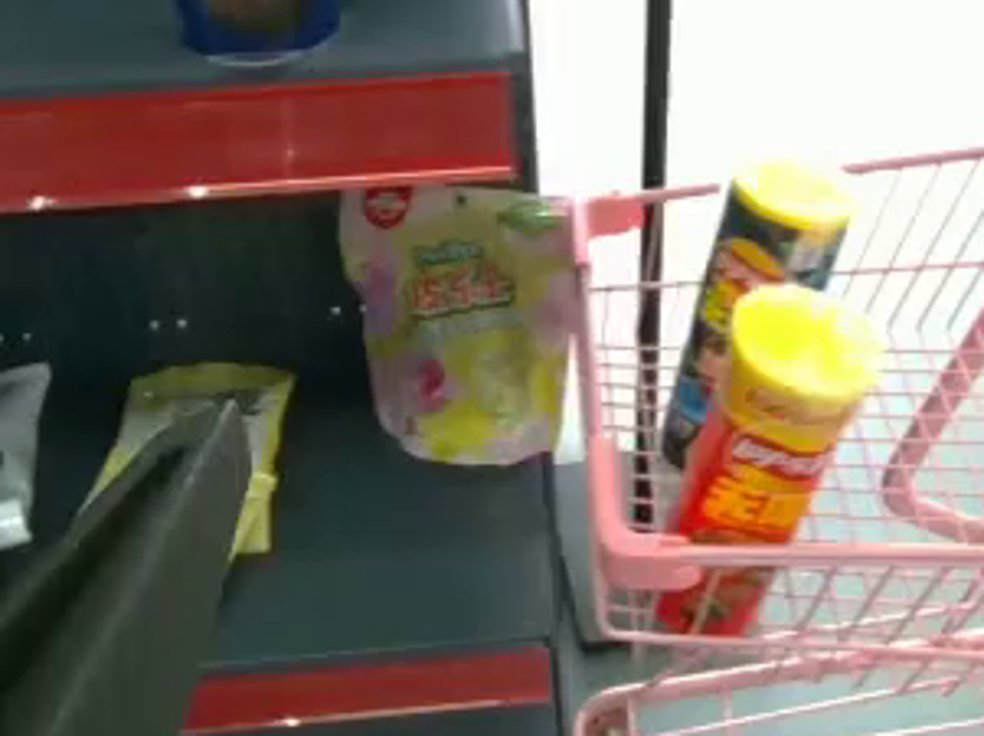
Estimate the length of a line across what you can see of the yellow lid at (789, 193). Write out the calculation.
Real size ≈ 6.1 cm
Endpoints: (737, 179), (851, 210)
Size in pixels = sqrt((851 - 737)^2 + (210 - 179)^2) = 118 px
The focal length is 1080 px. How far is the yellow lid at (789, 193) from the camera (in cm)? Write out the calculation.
Depth = focal length * real size / size in pixels = 1080 * 6.1 / 118 = 55.8 cm
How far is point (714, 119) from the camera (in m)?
2.250
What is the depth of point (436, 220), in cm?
75.2
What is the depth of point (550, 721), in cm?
111.2
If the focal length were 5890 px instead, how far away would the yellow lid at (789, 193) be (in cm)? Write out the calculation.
Depth = focal length * real size / size in pixels = 5890 * 6.1 / 118 = 304.5 cm
